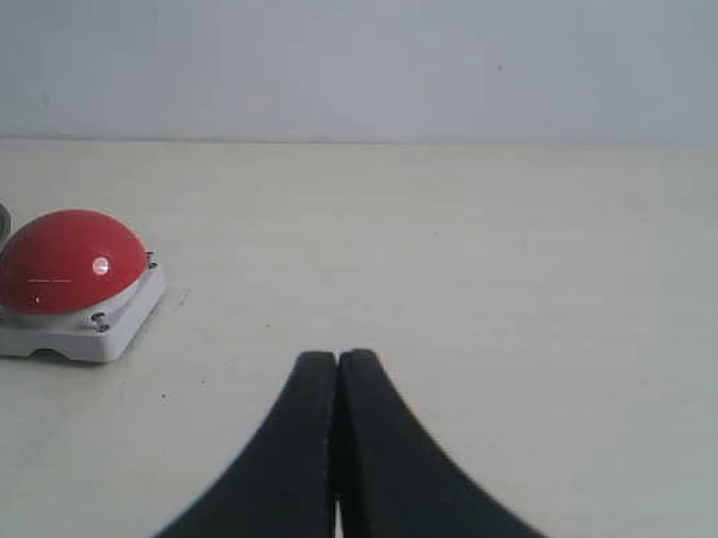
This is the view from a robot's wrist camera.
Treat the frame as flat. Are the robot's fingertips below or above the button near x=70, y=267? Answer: below
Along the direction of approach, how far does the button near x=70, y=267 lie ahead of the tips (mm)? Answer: 262 mm
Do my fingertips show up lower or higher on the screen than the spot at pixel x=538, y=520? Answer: higher
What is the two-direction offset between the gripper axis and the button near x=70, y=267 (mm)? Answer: left 151 mm and down 94 mm
